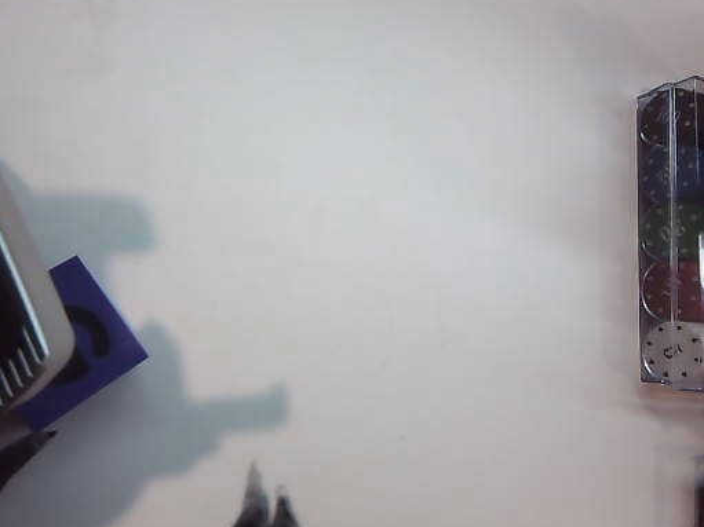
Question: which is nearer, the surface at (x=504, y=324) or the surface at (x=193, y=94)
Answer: surface at (x=193, y=94)

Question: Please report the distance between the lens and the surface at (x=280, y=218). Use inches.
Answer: 13.3

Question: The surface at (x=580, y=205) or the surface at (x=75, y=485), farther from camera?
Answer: surface at (x=580, y=205)

